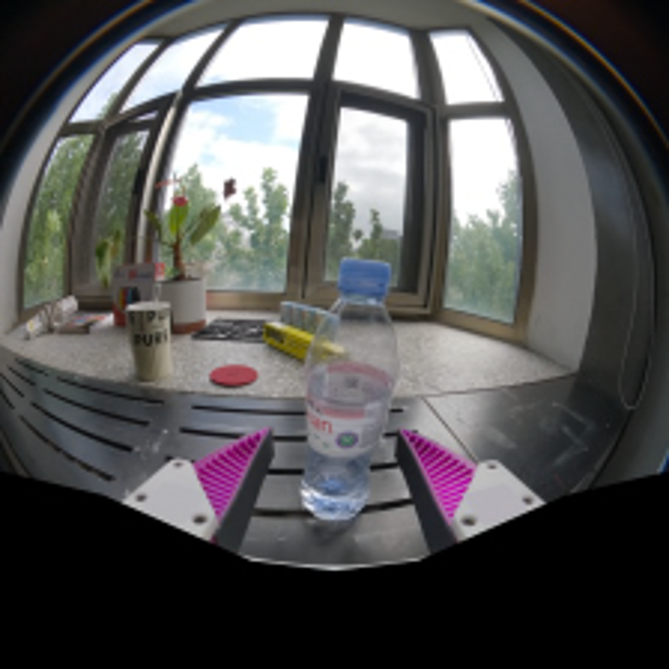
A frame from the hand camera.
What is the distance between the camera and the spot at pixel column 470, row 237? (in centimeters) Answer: Maybe 101.1 cm.
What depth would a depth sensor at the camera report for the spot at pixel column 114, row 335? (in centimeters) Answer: 57.4 cm, roughly.
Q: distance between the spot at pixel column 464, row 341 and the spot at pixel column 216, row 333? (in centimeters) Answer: About 80.4 cm apart.
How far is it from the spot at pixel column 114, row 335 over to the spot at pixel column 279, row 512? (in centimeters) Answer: ~73.7 cm
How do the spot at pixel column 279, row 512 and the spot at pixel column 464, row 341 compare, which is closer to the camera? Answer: Looks like the spot at pixel column 279, row 512.
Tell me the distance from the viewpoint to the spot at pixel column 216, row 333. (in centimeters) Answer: Approximately 68.2 cm.
